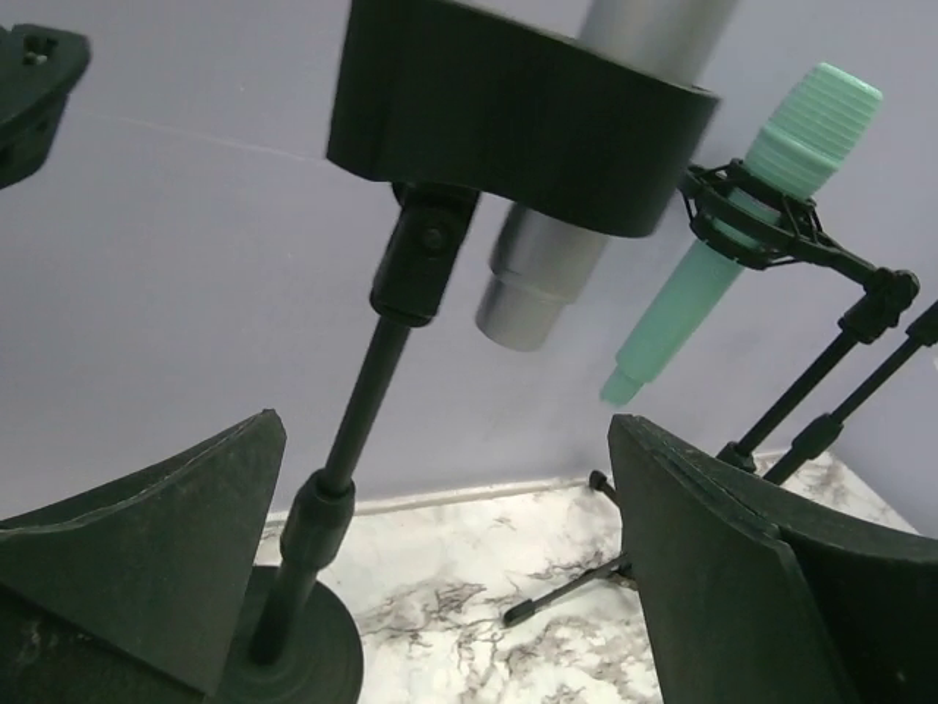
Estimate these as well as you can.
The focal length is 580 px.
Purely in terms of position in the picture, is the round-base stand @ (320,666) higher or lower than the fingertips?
In the picture, the round-base stand @ (320,666) appears lower than the fingertips.

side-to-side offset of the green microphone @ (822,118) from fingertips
Should be 17.9 cm right.

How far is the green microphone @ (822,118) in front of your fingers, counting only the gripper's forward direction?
About 18.9 cm.

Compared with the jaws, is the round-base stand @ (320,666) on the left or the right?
That's left.

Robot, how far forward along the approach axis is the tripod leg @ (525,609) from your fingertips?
Something like 3.5 cm.

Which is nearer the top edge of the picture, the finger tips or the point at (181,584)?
The finger tips are nearer the top of the picture than the point at (181,584).

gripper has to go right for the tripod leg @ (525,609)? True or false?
True

